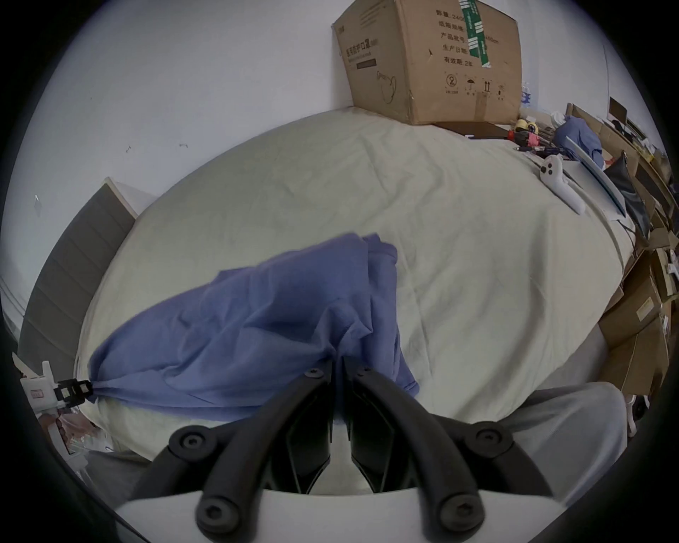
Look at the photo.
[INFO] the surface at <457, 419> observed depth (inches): 4.3
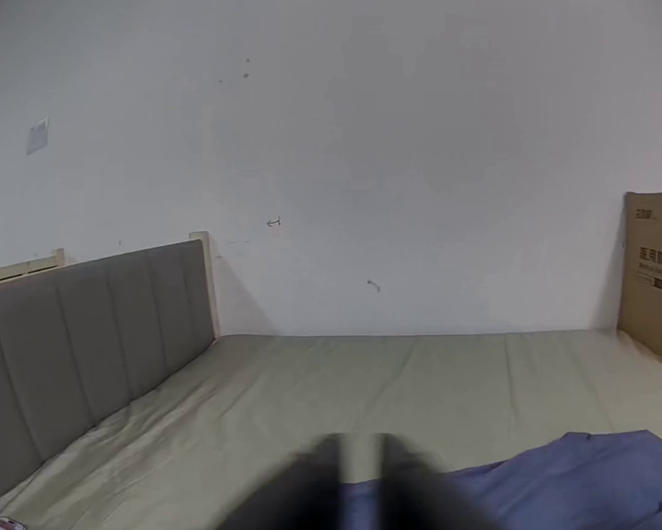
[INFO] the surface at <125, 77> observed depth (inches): 47.8
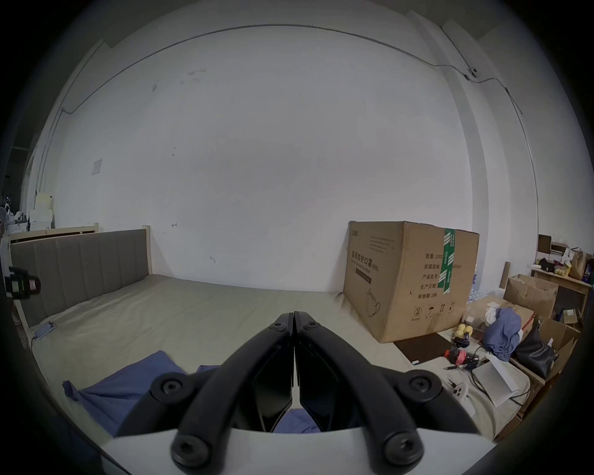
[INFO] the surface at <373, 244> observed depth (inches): 31.2
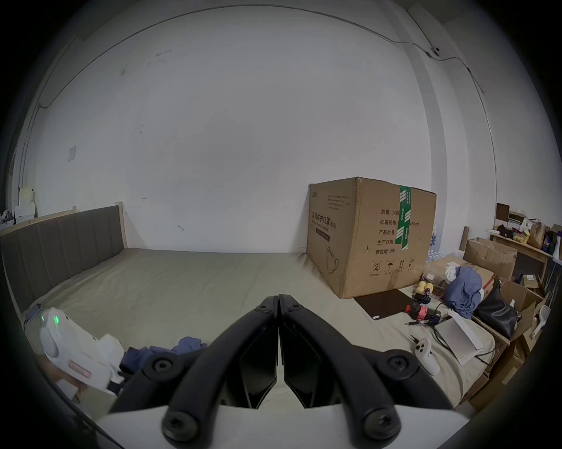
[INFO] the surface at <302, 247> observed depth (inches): 48.7
